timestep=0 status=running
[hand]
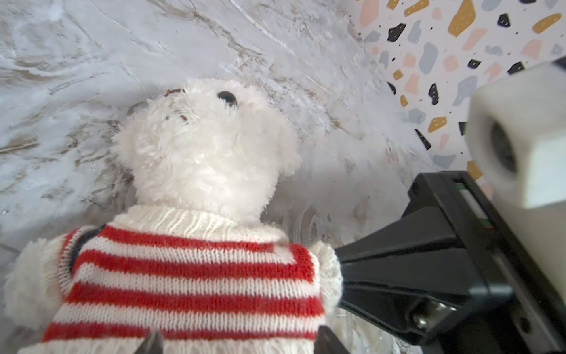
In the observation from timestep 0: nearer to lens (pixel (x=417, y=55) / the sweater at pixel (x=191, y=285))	sweater at pixel (x=191, y=285)
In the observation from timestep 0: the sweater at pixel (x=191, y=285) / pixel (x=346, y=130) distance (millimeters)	394
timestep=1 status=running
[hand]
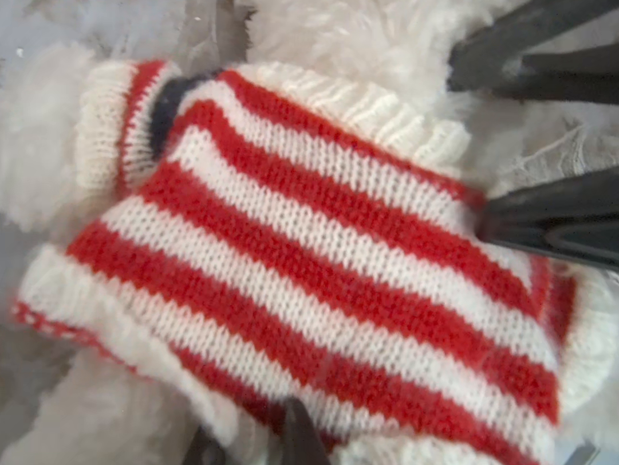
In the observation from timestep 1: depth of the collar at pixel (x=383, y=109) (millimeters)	103
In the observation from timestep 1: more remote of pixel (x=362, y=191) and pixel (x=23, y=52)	pixel (x=23, y=52)
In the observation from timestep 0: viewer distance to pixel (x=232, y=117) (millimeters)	175
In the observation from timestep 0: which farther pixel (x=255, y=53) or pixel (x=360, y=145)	pixel (x=360, y=145)
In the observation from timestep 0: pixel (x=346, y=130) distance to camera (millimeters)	473
